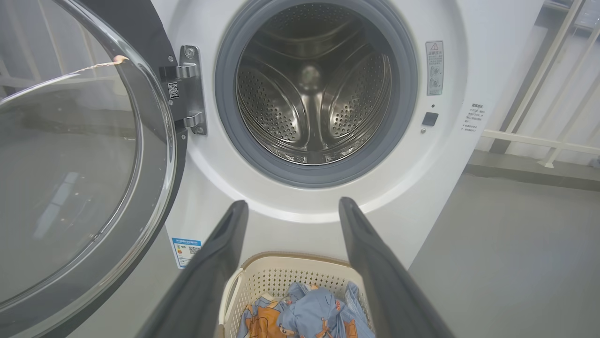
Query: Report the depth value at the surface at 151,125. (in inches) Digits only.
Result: 10.4
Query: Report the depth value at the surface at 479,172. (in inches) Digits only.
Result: 45.9
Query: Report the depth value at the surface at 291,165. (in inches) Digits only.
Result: 17.3
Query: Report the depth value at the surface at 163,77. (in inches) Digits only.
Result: 10.9
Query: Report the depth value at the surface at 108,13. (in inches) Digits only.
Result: 7.7
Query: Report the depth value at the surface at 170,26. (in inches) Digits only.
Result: 11.6
